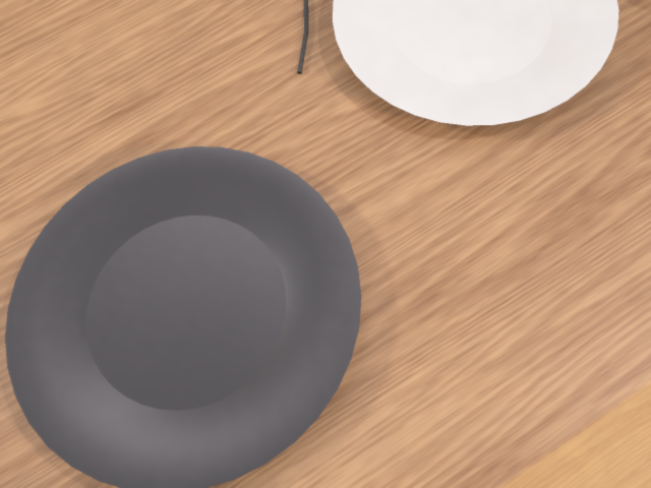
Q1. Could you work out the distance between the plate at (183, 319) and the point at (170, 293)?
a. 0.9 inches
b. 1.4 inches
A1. a.

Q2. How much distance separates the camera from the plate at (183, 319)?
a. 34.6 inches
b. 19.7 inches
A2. b.

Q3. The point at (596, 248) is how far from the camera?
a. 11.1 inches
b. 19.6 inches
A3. b.

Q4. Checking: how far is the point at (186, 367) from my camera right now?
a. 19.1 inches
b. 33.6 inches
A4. a.

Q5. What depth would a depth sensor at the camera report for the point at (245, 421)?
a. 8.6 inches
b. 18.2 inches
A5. b.

